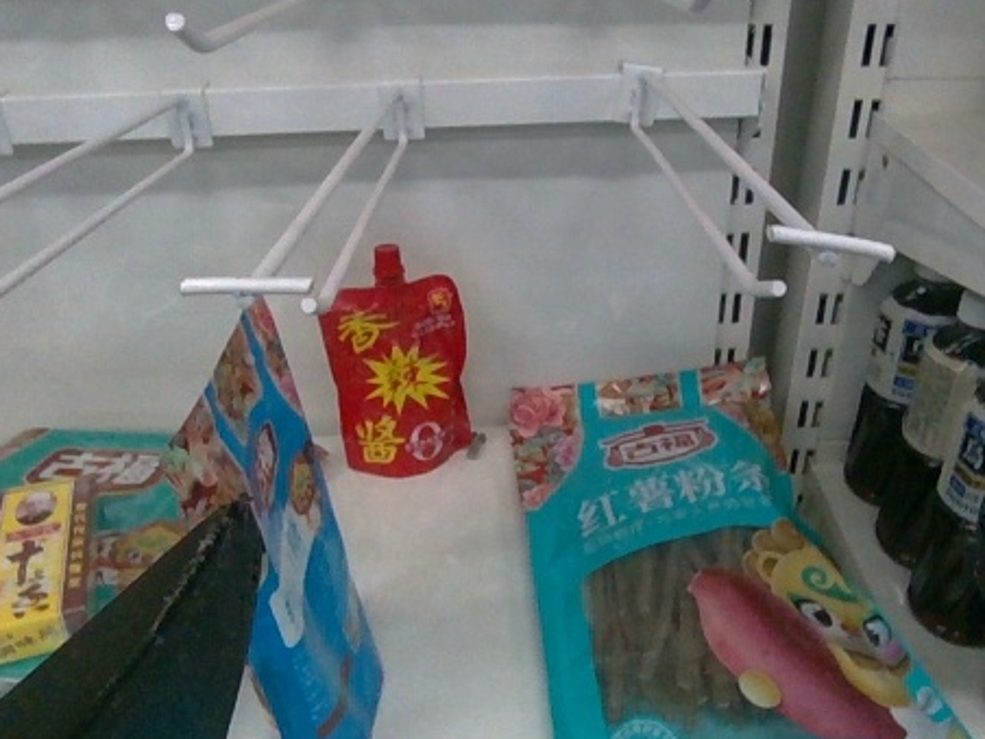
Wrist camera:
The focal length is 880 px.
Input: How far does the TCP still need to travel forward to reach the level of the blue bag at (297, 561)? Report lengths in cm.
Output: Estimated 22.1 cm.
Input: Sideways distance, fingertips to the blue bag at (297, 561)? Report lengths in cm.
Output: Probably 11.5 cm to the left.
Input: Which way should I jog the tool to line it up with the teal snack packet at (731, 628), left or right?
Output: Going by the photo, right.
Input: How far in the gripper's pointing direction does the teal snack packet at (731, 628) lie beyond the fingertips? Report lengths in cm.
Output: 23.7 cm in the pointing direction.
